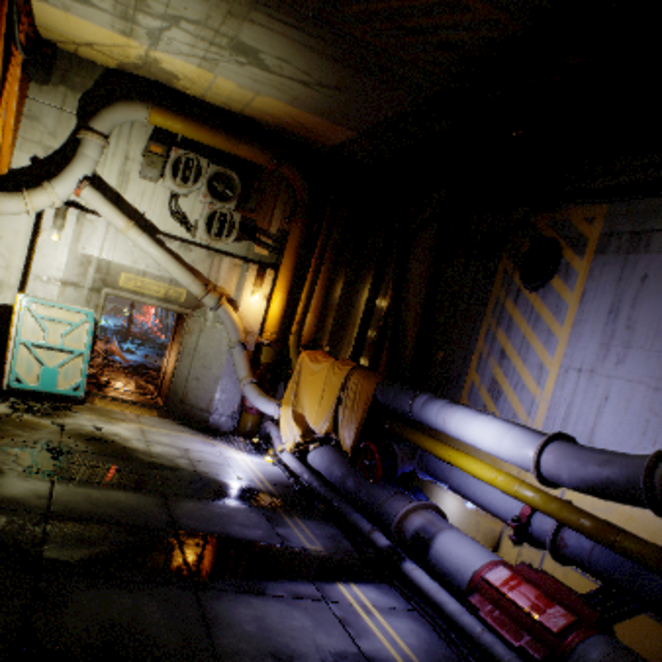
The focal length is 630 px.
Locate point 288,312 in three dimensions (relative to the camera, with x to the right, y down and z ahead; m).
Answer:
(-1.03, -0.38, 15.10)

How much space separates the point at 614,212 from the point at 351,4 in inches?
175

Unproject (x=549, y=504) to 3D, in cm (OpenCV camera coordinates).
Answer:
(238, 192, 677)

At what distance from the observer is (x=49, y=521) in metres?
6.87

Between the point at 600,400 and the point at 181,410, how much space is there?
1003cm

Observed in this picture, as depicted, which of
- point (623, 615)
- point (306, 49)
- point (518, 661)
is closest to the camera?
point (518, 661)

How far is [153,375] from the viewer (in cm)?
1948

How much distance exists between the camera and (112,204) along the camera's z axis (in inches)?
534

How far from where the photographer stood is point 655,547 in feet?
18.3

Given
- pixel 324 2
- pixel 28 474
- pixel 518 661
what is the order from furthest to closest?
1. pixel 324 2
2. pixel 28 474
3. pixel 518 661

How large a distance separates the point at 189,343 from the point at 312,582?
8932mm

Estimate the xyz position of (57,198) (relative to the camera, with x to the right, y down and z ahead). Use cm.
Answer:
(-561, -265, 1300)

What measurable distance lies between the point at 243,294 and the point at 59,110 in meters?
5.45

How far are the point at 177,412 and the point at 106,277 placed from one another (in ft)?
11.7

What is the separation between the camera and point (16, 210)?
12.7 meters

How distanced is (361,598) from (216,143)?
10.5 metres

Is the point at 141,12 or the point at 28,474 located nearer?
the point at 28,474

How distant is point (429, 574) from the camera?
8.16 meters

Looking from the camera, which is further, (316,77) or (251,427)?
(251,427)

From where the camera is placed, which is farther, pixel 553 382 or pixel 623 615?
pixel 553 382

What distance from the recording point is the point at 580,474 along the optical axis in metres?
6.33

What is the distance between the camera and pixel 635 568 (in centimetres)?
602

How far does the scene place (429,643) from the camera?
6426 mm
